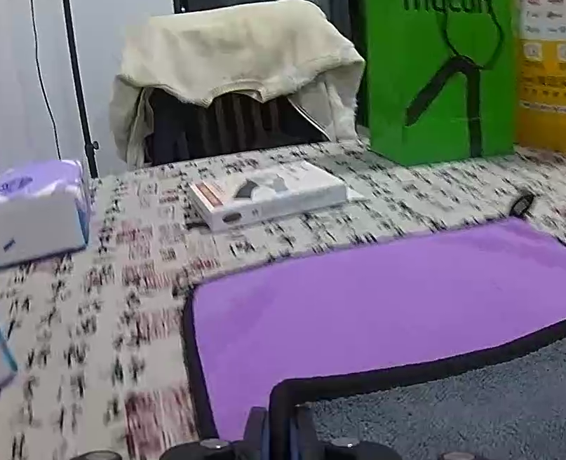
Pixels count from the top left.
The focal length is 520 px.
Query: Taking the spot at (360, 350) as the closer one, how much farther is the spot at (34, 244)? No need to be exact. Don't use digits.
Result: Sixteen centimetres
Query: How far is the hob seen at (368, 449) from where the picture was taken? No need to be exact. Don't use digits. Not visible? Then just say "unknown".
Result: unknown
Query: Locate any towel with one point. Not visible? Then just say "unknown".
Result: (388, 301)
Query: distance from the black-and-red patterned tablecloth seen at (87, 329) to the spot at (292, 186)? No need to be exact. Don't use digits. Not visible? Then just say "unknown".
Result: Twenty-four centimetres
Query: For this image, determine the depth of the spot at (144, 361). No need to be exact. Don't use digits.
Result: Twenty-eight centimetres
